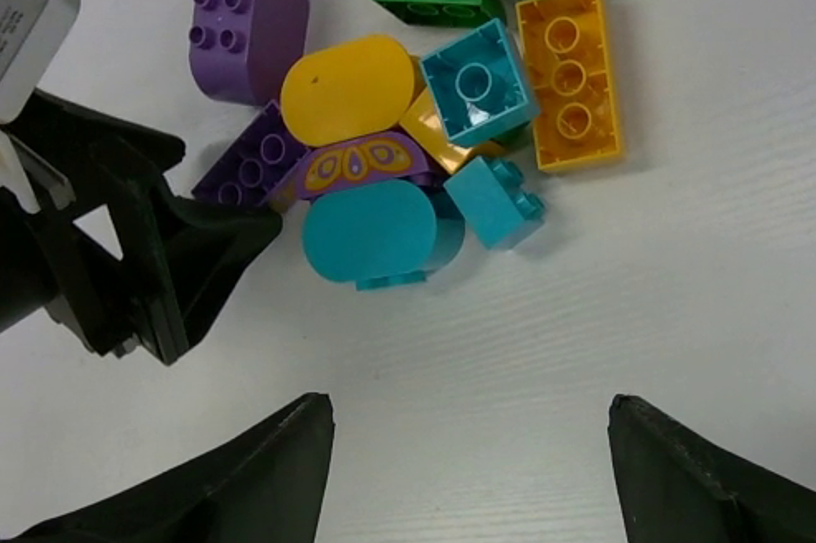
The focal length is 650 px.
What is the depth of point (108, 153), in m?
0.195
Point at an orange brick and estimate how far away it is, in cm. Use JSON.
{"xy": [570, 75], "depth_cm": 24.7}
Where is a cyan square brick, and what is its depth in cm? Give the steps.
Location: (480, 83)
Endpoints: (459, 40), (498, 137)
Size in pixels = √((498 − 459)² + (137 − 40)²) = 105 px
Actual size ≈ 3.5 cm
Depth = focal length × actual size / size in pixels = 650 × 3.5 / 105 = 21.7 cm
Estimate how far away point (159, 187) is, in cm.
20.3
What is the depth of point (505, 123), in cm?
22.3
